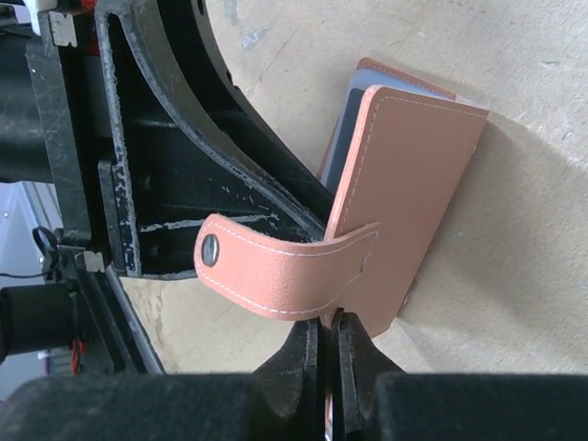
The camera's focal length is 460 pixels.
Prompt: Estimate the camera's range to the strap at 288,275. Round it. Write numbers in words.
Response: twelve centimetres

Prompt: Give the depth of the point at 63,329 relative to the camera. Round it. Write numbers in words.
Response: forty-five centimetres

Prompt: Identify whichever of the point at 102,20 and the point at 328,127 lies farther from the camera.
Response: the point at 328,127

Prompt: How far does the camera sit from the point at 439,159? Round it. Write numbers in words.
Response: sixteen centimetres

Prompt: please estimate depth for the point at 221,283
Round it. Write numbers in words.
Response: thirteen centimetres

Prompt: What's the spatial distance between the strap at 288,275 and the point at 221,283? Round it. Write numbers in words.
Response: two centimetres

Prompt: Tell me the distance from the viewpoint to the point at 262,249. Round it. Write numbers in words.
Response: twelve centimetres

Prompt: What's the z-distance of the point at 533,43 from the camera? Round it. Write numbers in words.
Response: seventeen centimetres

